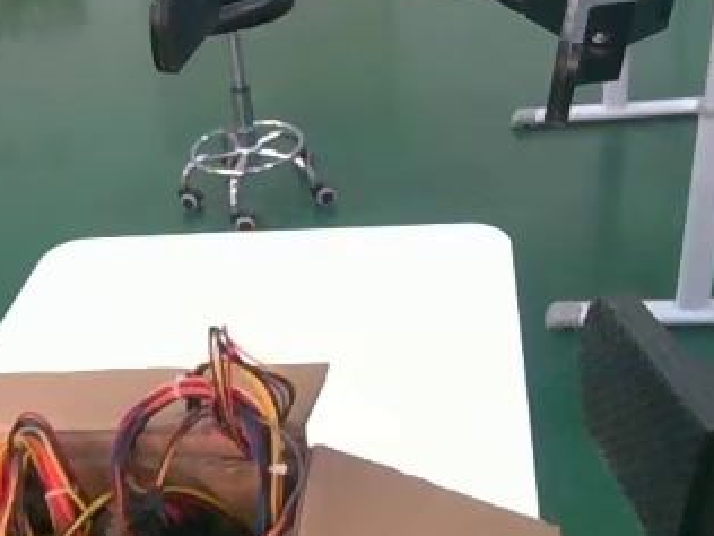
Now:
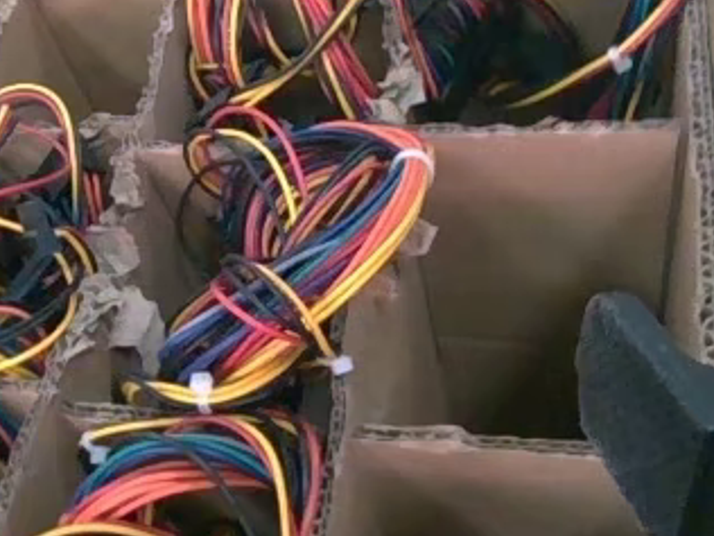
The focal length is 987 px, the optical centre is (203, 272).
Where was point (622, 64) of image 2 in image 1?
out of view
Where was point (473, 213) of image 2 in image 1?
out of view
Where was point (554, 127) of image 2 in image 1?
out of view
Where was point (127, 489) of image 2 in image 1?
out of view
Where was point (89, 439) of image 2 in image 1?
out of view
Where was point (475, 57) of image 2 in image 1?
out of view
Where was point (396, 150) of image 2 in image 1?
out of view
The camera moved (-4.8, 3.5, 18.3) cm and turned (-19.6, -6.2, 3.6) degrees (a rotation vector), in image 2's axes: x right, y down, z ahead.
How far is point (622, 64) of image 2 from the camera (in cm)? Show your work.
Match in image 1: out of view, so can't triangulate
Depth ≈ 28.7 cm
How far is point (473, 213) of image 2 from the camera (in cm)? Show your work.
Match in image 1: out of view, so can't triangulate
Depth ≈ 30.0 cm
